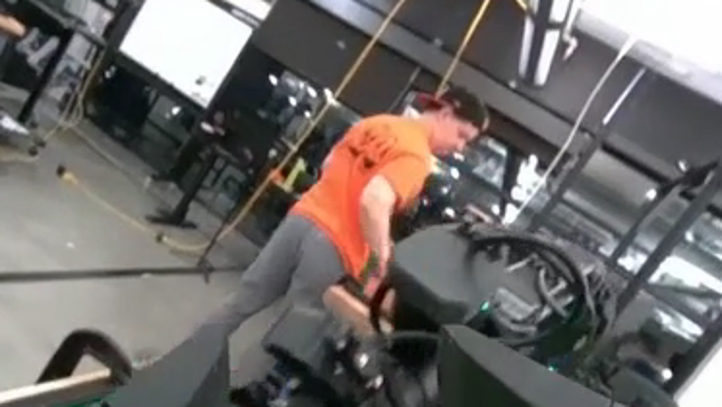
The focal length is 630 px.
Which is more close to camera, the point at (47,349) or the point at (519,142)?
the point at (47,349)
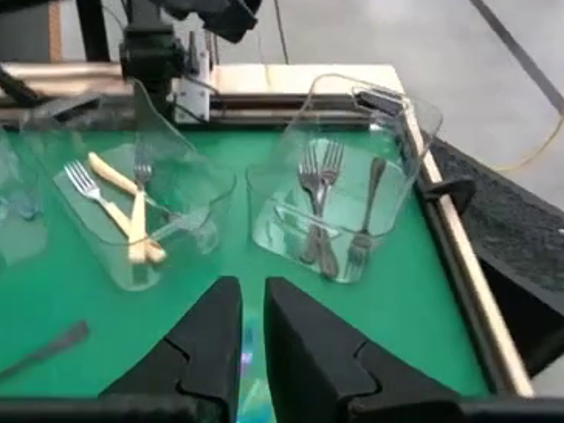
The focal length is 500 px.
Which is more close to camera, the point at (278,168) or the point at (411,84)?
the point at (278,168)
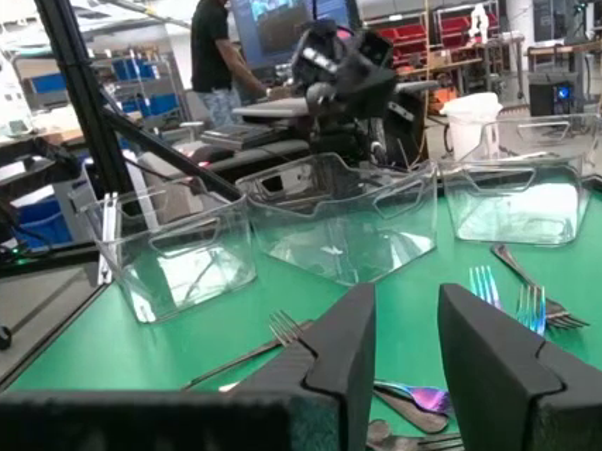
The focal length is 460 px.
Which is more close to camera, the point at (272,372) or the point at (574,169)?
the point at (272,372)
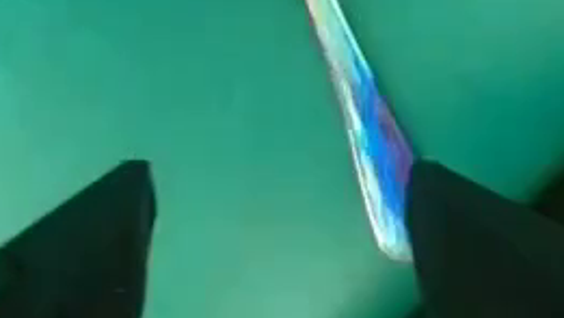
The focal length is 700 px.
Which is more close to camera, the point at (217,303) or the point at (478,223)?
the point at (478,223)
